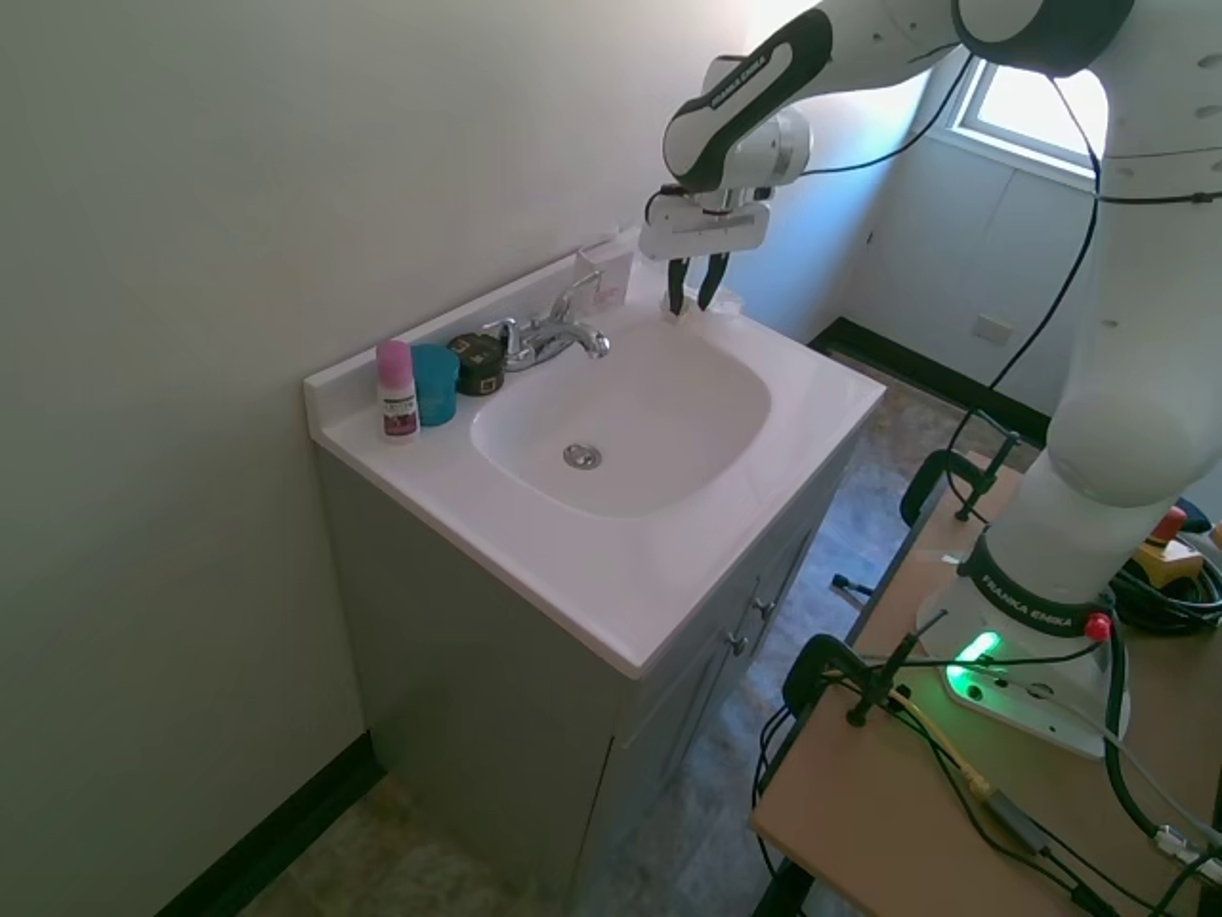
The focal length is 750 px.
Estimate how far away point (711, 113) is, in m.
0.803
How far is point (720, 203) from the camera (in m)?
0.986
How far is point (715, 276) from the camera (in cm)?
110.3
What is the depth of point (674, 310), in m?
1.108
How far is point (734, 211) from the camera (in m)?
1.033
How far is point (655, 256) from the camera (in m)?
1.020
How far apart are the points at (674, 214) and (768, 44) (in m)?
0.284
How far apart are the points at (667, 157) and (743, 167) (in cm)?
8.9
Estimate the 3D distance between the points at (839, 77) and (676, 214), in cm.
31.7
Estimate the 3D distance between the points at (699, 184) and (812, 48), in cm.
19.4
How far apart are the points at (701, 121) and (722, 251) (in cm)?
28.2
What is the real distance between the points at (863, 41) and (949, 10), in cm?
7.5
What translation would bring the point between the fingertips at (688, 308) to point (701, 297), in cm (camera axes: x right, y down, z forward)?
2.1, -1.8, 0.5
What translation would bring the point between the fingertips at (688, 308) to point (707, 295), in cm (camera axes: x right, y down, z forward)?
2.8, -1.8, -1.0
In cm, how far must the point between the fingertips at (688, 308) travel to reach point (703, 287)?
3.8
